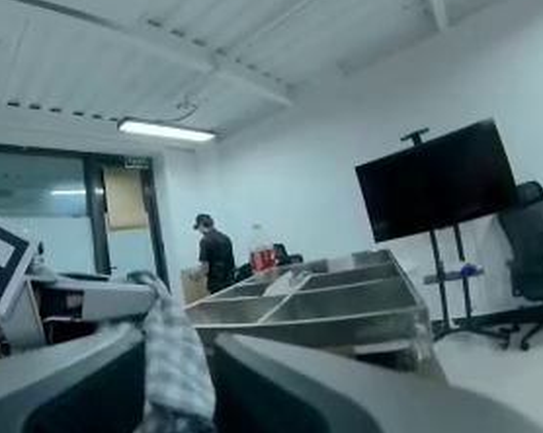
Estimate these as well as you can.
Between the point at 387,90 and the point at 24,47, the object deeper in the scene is the point at 387,90.
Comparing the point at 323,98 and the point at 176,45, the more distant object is the point at 323,98.
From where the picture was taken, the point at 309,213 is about 12 ft away.
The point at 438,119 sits 9 ft from the camera.
